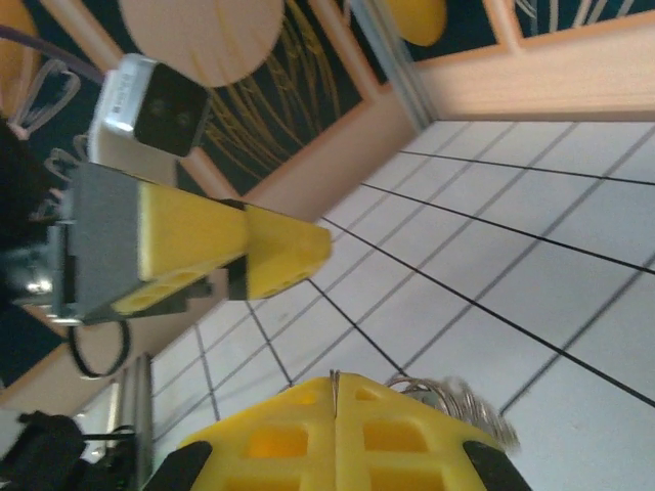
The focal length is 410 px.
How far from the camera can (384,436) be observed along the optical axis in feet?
0.23

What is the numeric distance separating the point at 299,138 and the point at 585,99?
1.503 ft

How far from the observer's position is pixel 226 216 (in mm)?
148

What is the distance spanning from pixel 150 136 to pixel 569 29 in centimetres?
51.6

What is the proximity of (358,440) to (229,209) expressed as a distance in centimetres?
10.5

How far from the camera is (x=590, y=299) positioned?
337mm

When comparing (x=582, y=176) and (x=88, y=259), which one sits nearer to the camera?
(x=88, y=259)

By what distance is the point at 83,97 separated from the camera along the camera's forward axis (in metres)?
0.61

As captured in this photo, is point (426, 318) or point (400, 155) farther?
point (400, 155)

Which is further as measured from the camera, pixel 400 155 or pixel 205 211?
pixel 400 155

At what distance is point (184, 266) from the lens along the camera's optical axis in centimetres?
13.8

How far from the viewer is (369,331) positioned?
1.504ft

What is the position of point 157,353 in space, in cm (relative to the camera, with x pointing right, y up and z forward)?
(-32.2, -19.6, 76.1)

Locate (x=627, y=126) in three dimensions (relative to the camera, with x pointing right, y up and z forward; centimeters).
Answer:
(35.2, 14.5, 46.9)

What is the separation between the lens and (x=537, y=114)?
0.60 metres

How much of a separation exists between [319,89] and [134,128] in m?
0.61

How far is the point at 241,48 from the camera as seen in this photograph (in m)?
0.68
